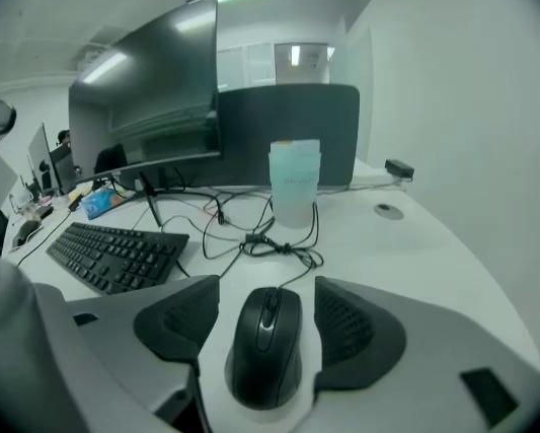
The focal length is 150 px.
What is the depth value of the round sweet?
No round sweet in view, so I can't say.
How far away from the viewer does the pale bottle sit?
218 mm
